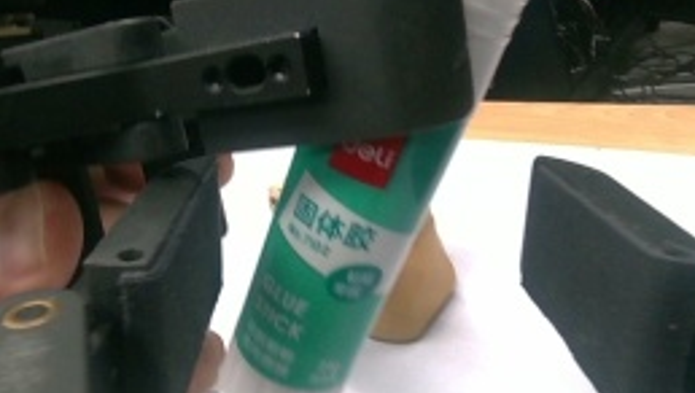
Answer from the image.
between the point at x=445, y=179 and the point at x=367, y=30 which is further from camera the point at x=445, y=179
between the point at x=313, y=135 and the point at x=402, y=149 which is further from camera the point at x=402, y=149
between the point at x=540, y=65 and the point at x=480, y=122 which is further from camera the point at x=540, y=65
depth of the point at x=593, y=25
A rough figure will do. 74 inches
Judging from the image, how far is the point at x=593, y=25 from the point at x=540, y=65? A rough figure will do. 17 inches
I want to know how far the point at x=402, y=149 is from the point at x=480, y=122. A rough figure will do. 19 inches
